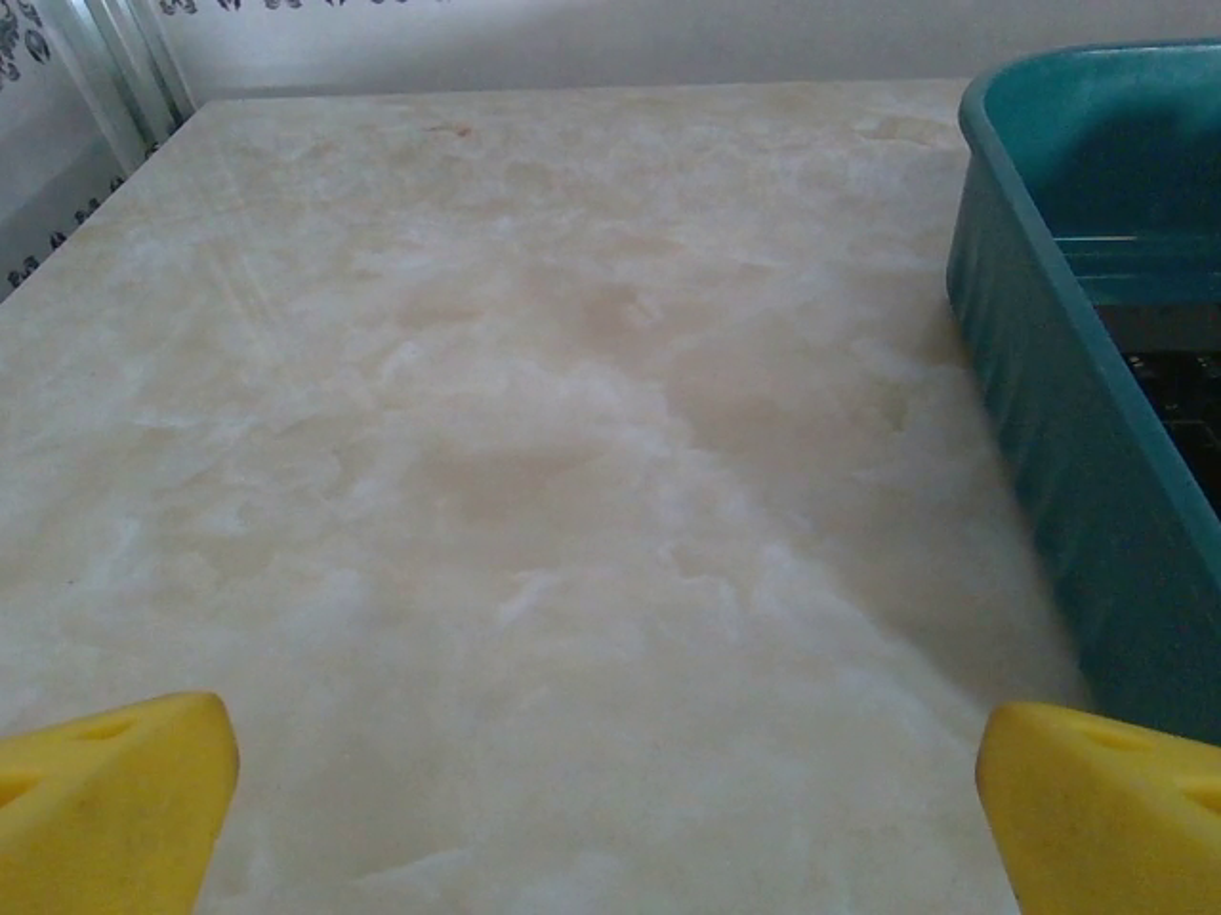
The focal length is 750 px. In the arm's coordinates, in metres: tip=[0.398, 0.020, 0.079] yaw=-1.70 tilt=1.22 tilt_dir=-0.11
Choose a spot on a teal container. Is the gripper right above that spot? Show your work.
Teal container: pixel (1088, 237)
Where the gripper would land: (614, 887)
Offset right in the image ~ 0.163 m
Offset up in the image ~ 0.194 m
Image right, in the arm's axes = (cos(yaw), sin(yaw)) = (cos(-1.70), sin(-1.70)) = (-0.129, -0.992)
Image up, in the arm's axes = (-sin(yaw), cos(yaw)) = (0.992, -0.129)
Move = offset right * image right + offset up * image up = 0.163 * (-0.129, -0.992) + 0.194 * (0.992, -0.129) = (0.171, -0.187) m
Target = tip + move = (0.398, 0.020) + (0.171, -0.187) = (0.569, -0.167) m
Distance to move = sqrt(0.171**2 + (-0.187)**2) = 0.253 m
Lined up (within 0.02 m)? 0.253 >= 0.02, so no
